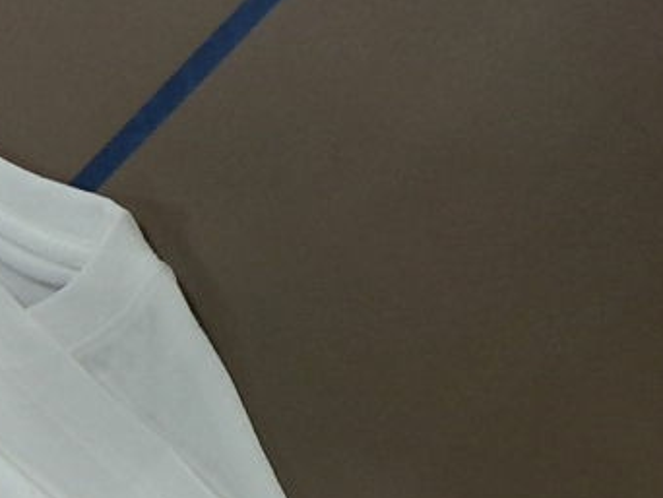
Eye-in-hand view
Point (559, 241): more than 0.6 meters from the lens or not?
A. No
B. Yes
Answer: A
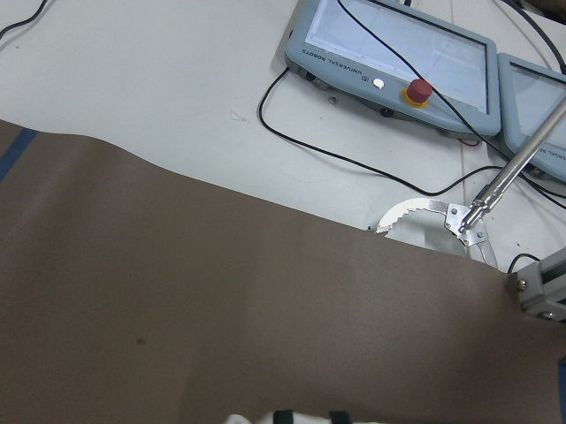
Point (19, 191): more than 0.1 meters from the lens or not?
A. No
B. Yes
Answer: B
